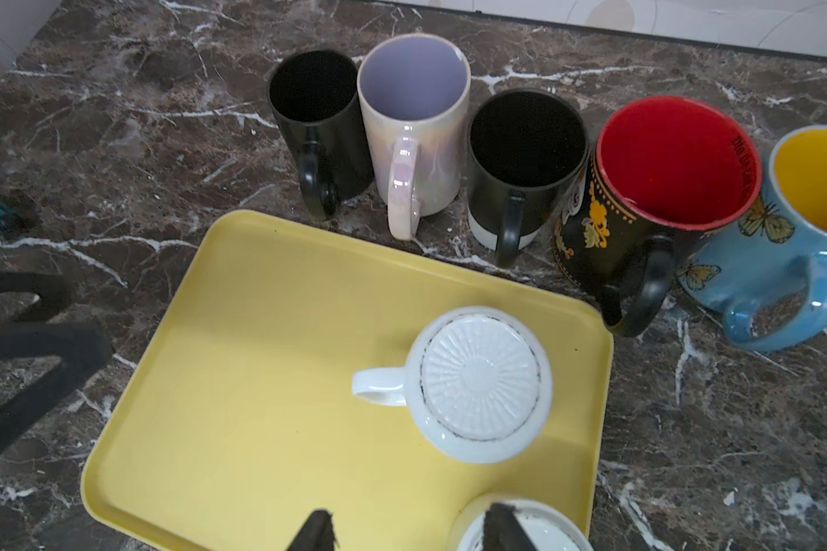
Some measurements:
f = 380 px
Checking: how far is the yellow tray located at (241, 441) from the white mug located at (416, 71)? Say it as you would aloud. thirteen inches
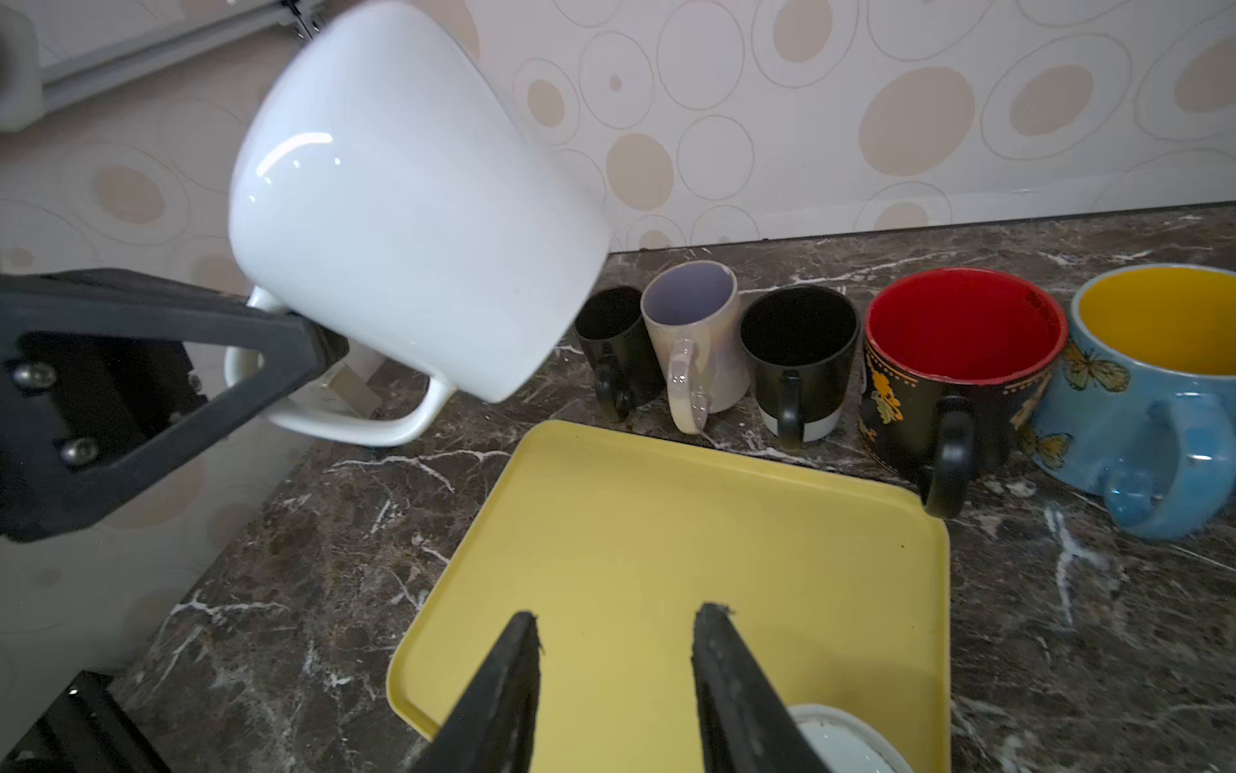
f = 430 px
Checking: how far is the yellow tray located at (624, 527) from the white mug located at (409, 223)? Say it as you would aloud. thirteen inches
